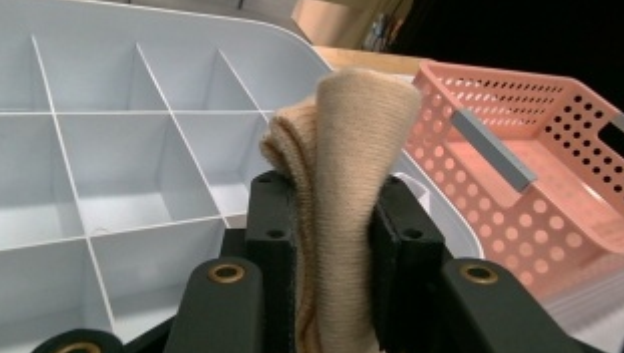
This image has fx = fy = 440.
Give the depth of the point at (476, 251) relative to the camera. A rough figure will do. Estimated at 9in.
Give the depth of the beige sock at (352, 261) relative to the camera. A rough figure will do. Estimated at 3in.
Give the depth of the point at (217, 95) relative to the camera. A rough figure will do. Estimated at 13in.
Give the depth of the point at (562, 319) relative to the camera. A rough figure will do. Estimated at 14in.
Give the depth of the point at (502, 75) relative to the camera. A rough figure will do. Estimated at 18in.
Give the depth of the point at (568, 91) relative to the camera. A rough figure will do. Estimated at 22in.
